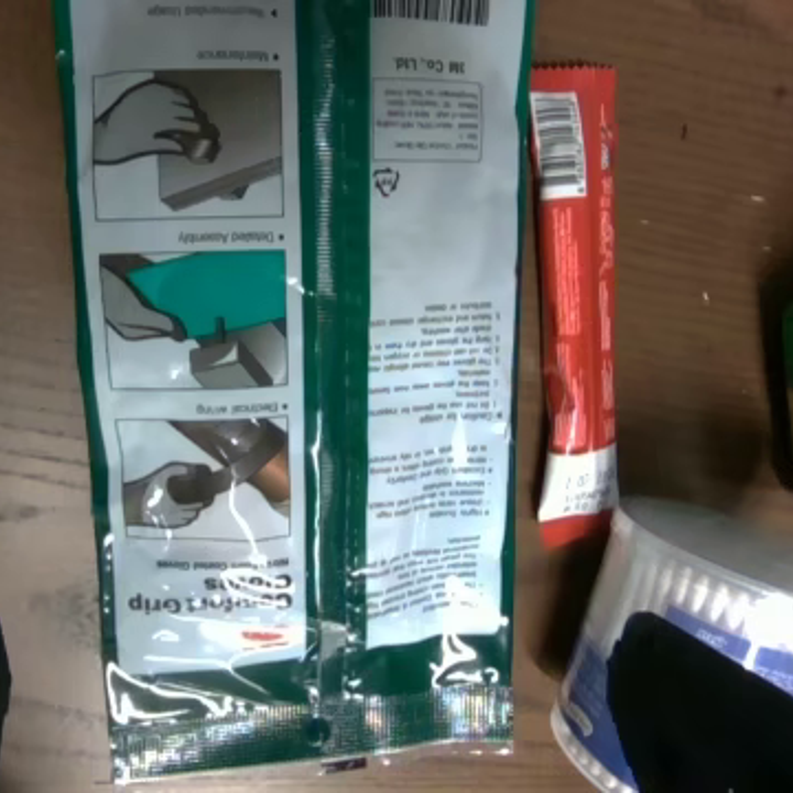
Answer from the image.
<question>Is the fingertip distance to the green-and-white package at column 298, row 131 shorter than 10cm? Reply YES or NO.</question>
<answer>NO</answer>
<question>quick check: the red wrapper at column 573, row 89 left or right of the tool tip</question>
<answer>right</answer>
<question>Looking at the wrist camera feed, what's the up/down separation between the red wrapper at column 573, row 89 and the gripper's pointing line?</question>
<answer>6.1cm up</answer>
